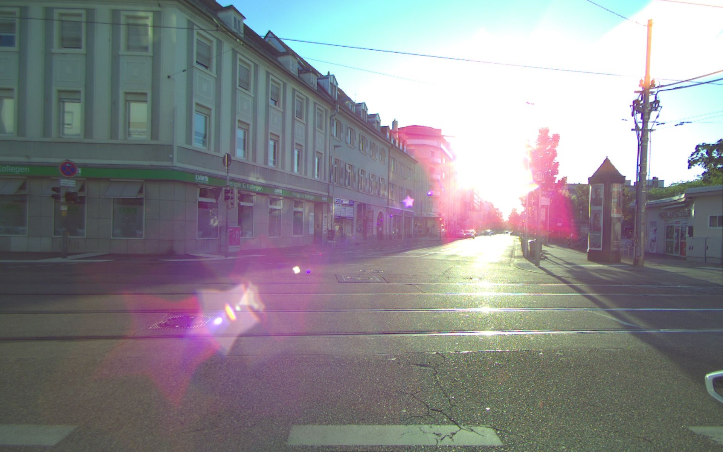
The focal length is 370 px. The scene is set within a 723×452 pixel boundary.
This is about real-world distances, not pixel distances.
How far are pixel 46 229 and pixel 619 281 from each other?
21849 mm

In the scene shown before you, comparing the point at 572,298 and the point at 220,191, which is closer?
the point at 572,298

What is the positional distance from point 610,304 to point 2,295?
428 inches

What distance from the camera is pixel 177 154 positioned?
17.1 metres

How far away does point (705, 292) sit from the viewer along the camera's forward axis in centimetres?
836

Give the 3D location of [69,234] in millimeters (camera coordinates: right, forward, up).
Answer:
(-13141, 16540, -222)

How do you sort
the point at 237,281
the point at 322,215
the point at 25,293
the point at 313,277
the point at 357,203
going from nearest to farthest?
the point at 25,293, the point at 237,281, the point at 313,277, the point at 322,215, the point at 357,203

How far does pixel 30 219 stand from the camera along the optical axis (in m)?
16.5

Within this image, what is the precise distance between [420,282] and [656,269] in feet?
32.8

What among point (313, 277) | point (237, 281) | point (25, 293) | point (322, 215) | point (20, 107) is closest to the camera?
point (25, 293)

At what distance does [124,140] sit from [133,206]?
2.84 metres

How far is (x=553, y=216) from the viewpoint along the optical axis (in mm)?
52521

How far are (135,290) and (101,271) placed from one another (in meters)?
3.54

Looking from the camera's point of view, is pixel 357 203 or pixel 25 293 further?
pixel 357 203

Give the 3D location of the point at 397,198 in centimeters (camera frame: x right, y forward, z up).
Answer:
(436, 4919, 385)

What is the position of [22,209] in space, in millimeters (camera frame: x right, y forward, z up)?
(-15191, 16490, 812)

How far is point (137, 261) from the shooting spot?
1293 centimetres

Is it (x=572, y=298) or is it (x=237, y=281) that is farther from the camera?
(x=237, y=281)

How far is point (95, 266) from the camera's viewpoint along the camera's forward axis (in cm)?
1089

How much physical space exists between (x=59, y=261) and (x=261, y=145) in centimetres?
1258

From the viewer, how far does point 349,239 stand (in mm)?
34831

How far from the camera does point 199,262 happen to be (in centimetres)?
1278

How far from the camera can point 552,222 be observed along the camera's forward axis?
173 ft
